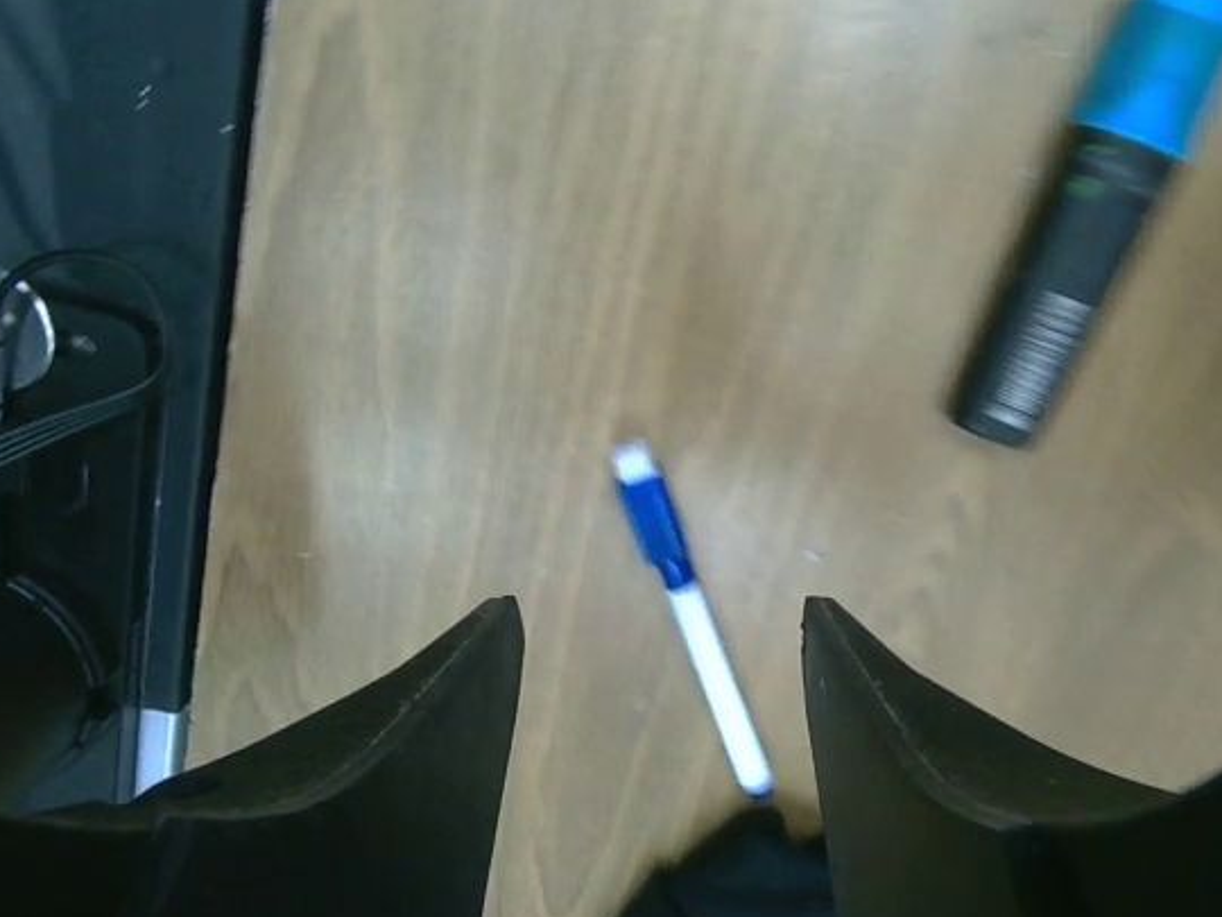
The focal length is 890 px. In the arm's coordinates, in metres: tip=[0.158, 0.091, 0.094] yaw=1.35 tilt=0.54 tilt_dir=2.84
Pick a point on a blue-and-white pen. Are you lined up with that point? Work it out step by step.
Blue-and-white pen: at (639, 478)
Spot straight below the gripper: (654, 482)
Error right in the image: about -0.003 m
Error up in the image: about 0.001 m
Image right, in the arm's axes = (cos(yaw), sin(yaw)) = (cos(1.35), sin(1.35)) = (0.219, 0.976)
Image up, in the arm's axes = (-sin(yaw), cos(yaw)) = (-0.976, 0.219)
Move = error right * image right + error up * image up = -0.003 * (0.219, 0.976) + 0.001 * (-0.976, 0.219) = (-0.002, -0.003) m
New position = tip + move = (0.158, 0.091) + (-0.002, -0.003) = (0.156, 0.088) m
Distance to move = sqrt((-0.002)^2 + (-0.003)^2) = 0.004 m
Lined up (within 0.02 m)? 0.004 < 0.02, so yes
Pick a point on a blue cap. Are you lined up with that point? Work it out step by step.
Blue cap: at (1177, 37)
Spot straight below the gripper: (654, 482)
Error right in the image: about 0.113 m
Error up in the image: about 0.097 m
Image right, in the arm's axes = (cos(yaw), sin(yaw)) = (cos(1.35), sin(1.35)) = (0.219, 0.976)
Image up, in the arm's axes = (-sin(yaw), cos(yaw)) = (-0.976, 0.219)
Move = error right * image right + error up * image up = 0.113 * (0.219, 0.976) + 0.097 * (-0.976, 0.219) = (-0.070, 0.132) m
New position = tip + move = (0.158, 0.091) + (-0.070, 0.132) = (0.088, 0.223) m
Distance to move = sqrt((-0.070)^2 + 0.132^2) = 0.149 m
Lined up (within 0.02 m)? 0.149 >= 0.02, so no
